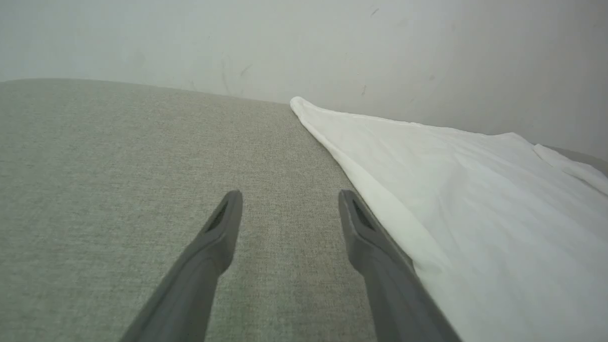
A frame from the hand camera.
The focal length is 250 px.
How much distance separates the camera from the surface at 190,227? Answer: About 14 cm
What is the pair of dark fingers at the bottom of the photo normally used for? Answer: Gripping and picking up objects
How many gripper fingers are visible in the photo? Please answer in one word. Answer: Two
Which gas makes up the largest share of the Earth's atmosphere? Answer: Nitrogen
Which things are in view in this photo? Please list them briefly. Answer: White fabric, grey textured surface, pale wall, gripper fingers
